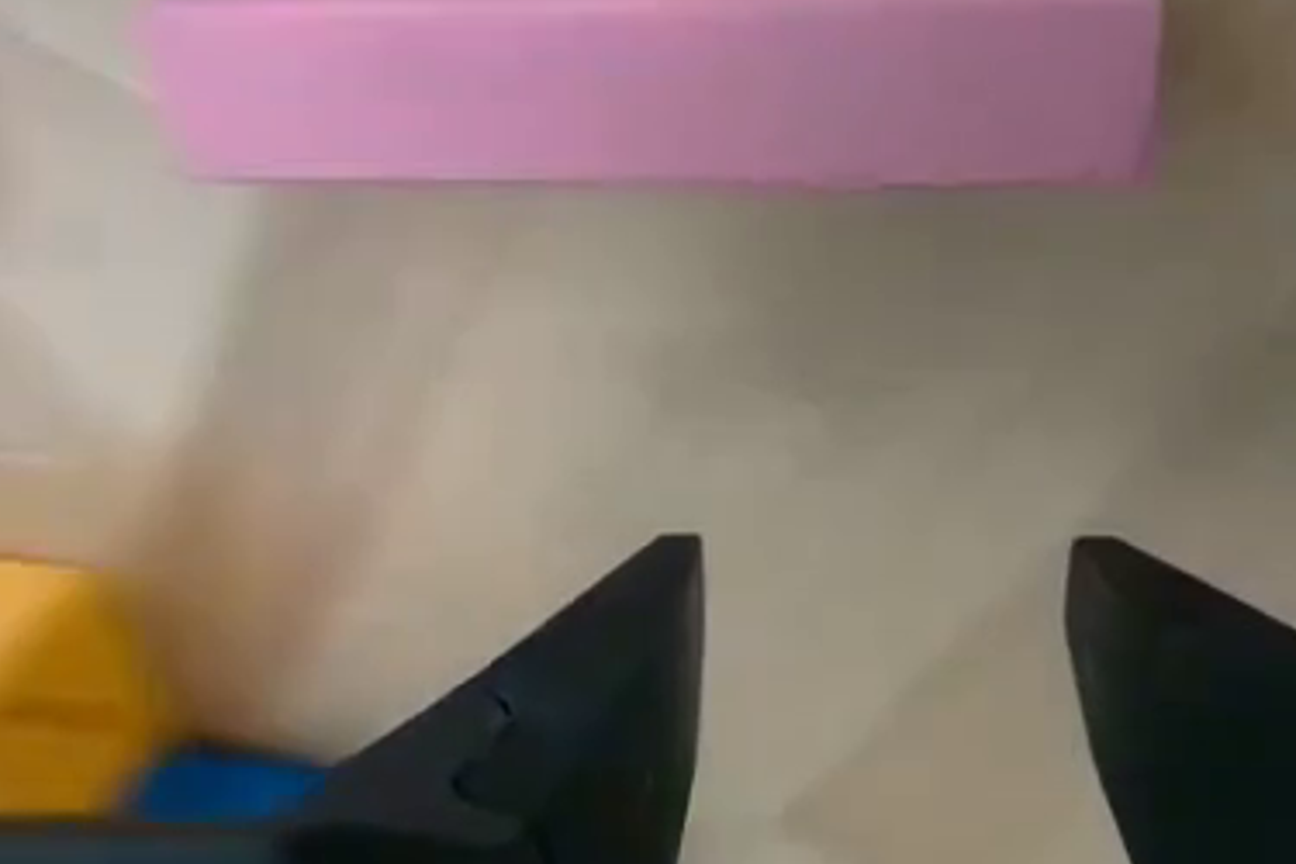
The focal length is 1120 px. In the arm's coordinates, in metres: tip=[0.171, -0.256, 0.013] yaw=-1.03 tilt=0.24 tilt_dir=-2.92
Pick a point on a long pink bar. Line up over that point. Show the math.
Long pink bar: pixel (786, 60)
Spot straight below the gripper: (881, 480)
Gap right in the picture ≈ -0.008 m
Gap up in the picture ≈ 0.054 m
Picture right, in the arm's axes = (cos(yaw), sin(yaw)) = (cos(-1.03), sin(-1.03)) = (0.515, -0.857)
Picture up, in the arm's axes = (-sin(yaw), cos(yaw)) = (0.857, 0.515)
Move = gap right × picture right + gap up × picture up = -0.008 × (0.515, -0.857) + 0.054 × (0.857, 0.515) = (0.042, 0.035) m
Goal = tip + move = (0.171, -0.256) + (0.042, 0.035) = (0.213, -0.221) m
Length of the move = √(0.042² + 0.035²) = 0.055 m
Already lined up (within 0.02 m)? 0.055 ≥ 0.02, so no
